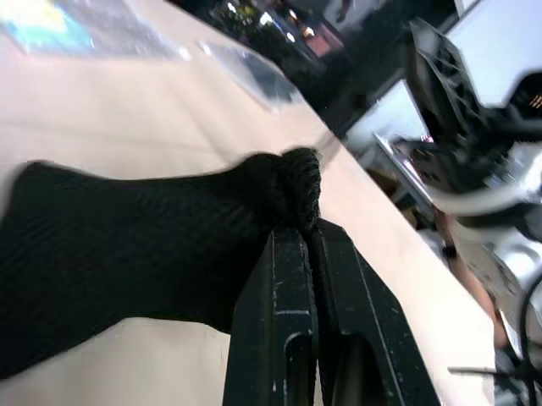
Question: Based on this photo, what's the distance between the surface at (500,229) and the surface at (499,205) (mm)?
Answer: ~23 millimeters

Question: Based on this photo, what's the distance between the surface at (452,217) and the surface at (351,302) (mm)?
Answer: ~182 millimeters

Question: Based on this photo, what's the distance between the surface at (276,173) and the surface at (349,164) (mm)?
Answer: ~617 millimeters

Question: Compared with the surface at (499,205), is the surface at (452,217) closer to the camera? Reply YES or NO.
Answer: NO

Question: does the camera sit more than 170 millimeters from the surface at (276,173)
Reply YES or NO.
Answer: NO

Question: Report the depth value at the surface at (351,302). I need it in mm.
Answer: ~63 millimeters

Question: Does the surface at (202,232) sit beyond the 50 millimeters mark from the camera? Reply YES or NO.
Answer: YES

